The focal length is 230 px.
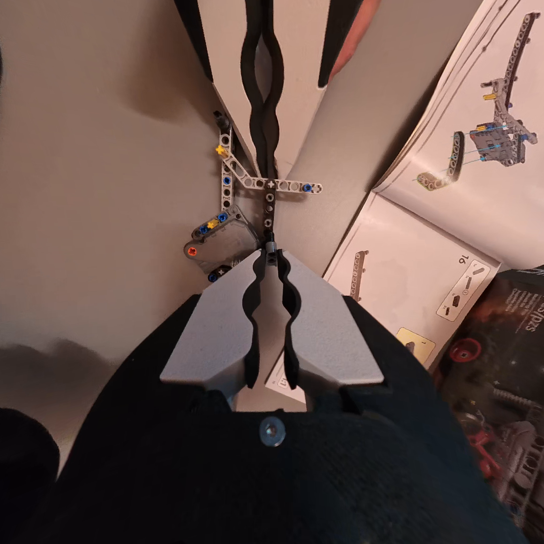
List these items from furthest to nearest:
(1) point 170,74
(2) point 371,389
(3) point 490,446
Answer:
(1) point 170,74
(3) point 490,446
(2) point 371,389

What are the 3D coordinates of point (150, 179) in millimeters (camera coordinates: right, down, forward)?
(-99, -75, 185)

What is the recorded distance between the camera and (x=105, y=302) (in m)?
0.21

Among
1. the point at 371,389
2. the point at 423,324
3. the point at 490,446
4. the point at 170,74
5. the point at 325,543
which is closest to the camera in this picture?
the point at 325,543

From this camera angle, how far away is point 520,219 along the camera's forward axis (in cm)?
15.7

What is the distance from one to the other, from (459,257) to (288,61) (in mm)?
191

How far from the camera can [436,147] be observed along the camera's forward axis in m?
0.15

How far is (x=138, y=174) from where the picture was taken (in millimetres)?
185

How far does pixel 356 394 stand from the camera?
2.39 inches

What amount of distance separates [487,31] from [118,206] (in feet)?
1.00

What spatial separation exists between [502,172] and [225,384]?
220 millimetres

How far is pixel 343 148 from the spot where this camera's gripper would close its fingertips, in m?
0.10

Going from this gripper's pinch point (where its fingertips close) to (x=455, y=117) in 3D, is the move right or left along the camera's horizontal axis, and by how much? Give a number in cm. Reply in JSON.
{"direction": "right", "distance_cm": 12.6}

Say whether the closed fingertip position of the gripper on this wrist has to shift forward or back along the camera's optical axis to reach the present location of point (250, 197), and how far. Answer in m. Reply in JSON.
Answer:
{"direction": "forward", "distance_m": 0.035}

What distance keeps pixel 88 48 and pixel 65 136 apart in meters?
0.07

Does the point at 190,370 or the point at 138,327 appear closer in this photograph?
the point at 190,370

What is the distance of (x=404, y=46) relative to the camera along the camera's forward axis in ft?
0.54

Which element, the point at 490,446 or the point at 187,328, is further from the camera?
the point at 490,446

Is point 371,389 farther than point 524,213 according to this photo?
No

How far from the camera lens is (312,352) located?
2.81 inches

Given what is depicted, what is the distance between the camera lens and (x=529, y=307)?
0.16 m

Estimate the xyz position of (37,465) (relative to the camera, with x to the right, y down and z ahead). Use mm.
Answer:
(-141, 116, 137)

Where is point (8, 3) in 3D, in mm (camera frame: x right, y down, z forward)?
(-189, -193, 164)

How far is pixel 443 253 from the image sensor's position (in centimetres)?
19.0

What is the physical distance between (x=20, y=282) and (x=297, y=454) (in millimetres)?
278

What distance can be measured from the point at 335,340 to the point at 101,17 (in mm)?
267

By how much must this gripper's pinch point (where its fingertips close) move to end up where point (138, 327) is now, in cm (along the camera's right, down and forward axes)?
(-12.3, 6.5, 5.7)
